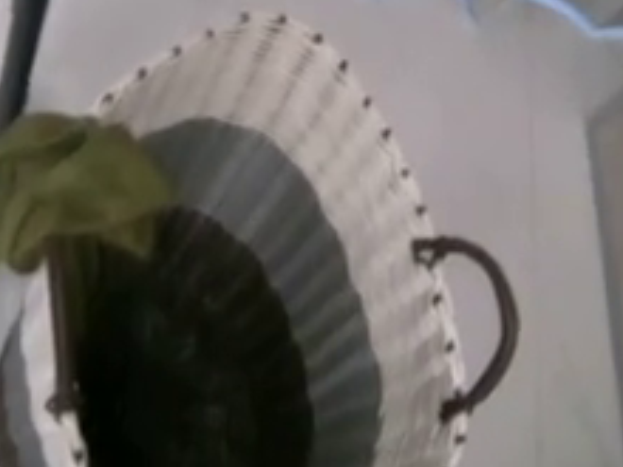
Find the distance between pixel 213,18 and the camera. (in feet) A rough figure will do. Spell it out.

Four feet

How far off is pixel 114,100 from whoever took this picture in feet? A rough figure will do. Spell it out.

Two feet

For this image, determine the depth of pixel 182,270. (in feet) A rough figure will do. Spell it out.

Four feet

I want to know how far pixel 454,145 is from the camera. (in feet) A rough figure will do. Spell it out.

Five feet

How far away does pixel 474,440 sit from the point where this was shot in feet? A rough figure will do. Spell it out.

Four feet

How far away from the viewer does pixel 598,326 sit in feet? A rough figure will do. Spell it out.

Four feet

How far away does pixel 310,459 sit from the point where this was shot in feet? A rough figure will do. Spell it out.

Three feet

